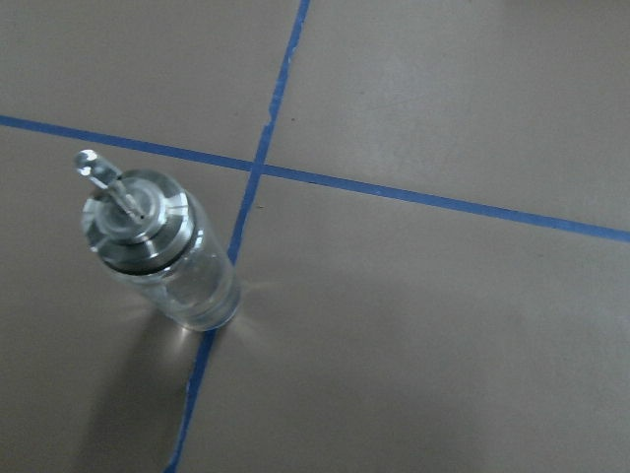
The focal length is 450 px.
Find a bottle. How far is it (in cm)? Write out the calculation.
Location: (148, 229)
Opposite edges: (116, 278), (190, 194)
Apparent span = sqrt((190 - 116)**2 + (278 - 194)**2) = 112 px
Actual span ~ 6.0 cm
Depth = focal length * actual span / apparent span = 450 * 6.0 / 112 = 24.1 cm
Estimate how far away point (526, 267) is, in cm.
39.5
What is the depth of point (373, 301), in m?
0.382
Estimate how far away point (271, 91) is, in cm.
44.9
